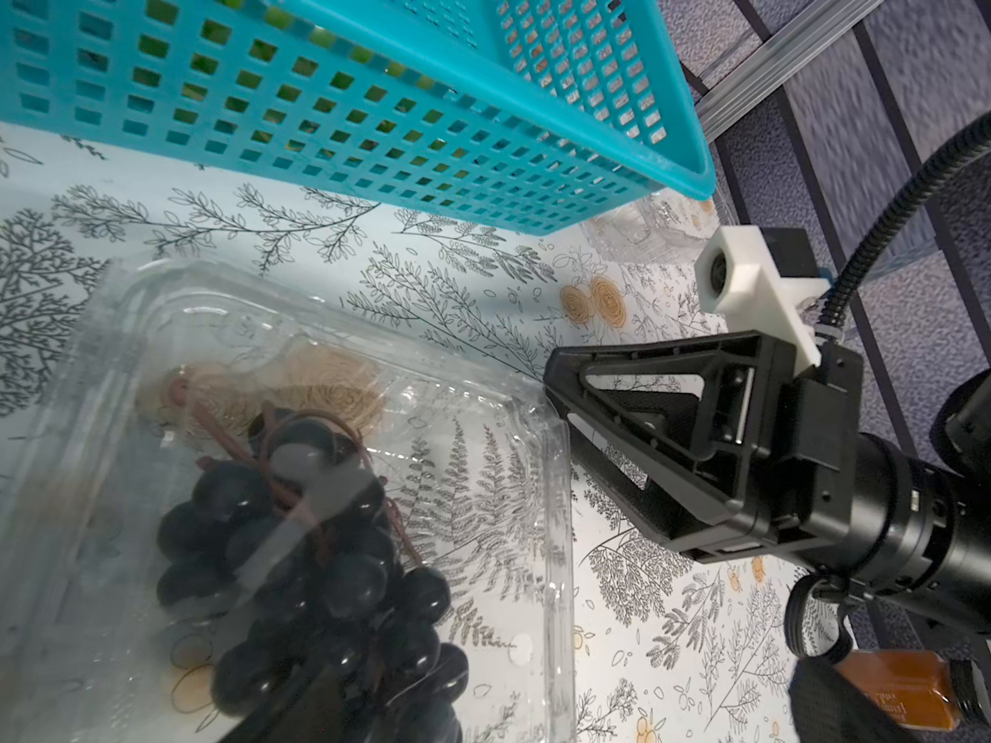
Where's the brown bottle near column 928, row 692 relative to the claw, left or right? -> Right
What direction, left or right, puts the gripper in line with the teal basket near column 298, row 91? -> Left
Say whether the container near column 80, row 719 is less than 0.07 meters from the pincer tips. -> Nope
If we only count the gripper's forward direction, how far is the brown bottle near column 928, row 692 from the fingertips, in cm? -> 17.0 centimeters
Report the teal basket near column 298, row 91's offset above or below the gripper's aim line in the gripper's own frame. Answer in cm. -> Up by 10.6 centimeters
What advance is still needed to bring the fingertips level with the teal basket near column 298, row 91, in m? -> 0.111 meters
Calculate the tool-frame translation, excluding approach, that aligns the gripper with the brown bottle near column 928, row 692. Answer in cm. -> Right by 28.8 centimeters, down by 25.7 centimeters
